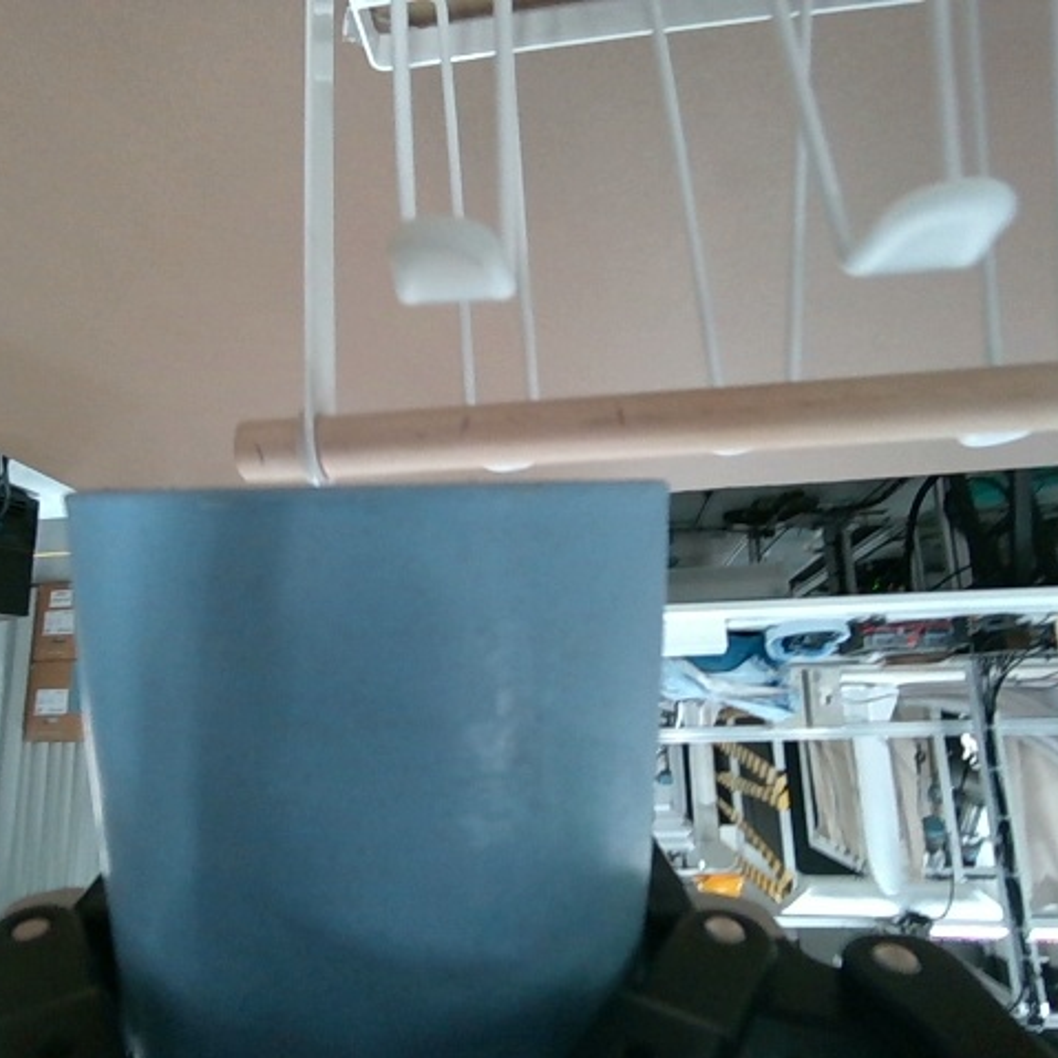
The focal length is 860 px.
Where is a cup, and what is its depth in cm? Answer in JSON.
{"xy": [372, 754], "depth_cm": 8.5}
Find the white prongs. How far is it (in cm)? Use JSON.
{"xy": [453, 263], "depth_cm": 13.8}
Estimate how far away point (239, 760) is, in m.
0.09
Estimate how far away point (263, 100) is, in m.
0.32
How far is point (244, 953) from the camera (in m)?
0.09
